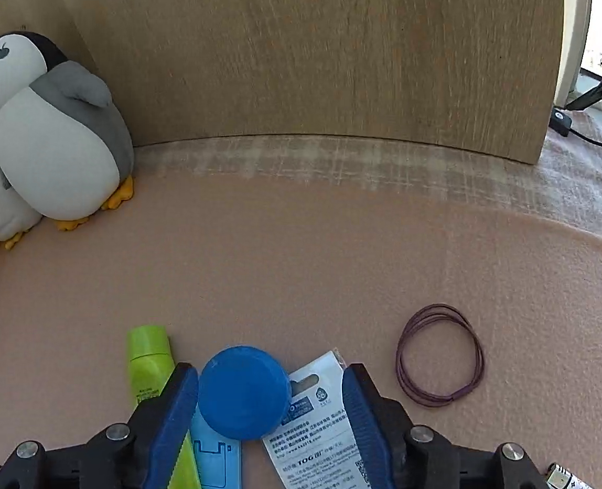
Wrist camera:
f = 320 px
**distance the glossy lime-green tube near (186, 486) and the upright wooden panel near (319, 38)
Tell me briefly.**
roughly 29.1 cm

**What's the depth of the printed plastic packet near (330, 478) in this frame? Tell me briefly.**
About 12.9 cm from the camera.

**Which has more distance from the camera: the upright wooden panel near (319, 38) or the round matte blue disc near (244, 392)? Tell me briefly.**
The upright wooden panel is deeper.

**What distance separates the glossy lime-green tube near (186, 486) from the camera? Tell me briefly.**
Around 13.2 cm.

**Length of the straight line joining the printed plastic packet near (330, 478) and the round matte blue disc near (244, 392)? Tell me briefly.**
Around 6.4 cm, point to point.

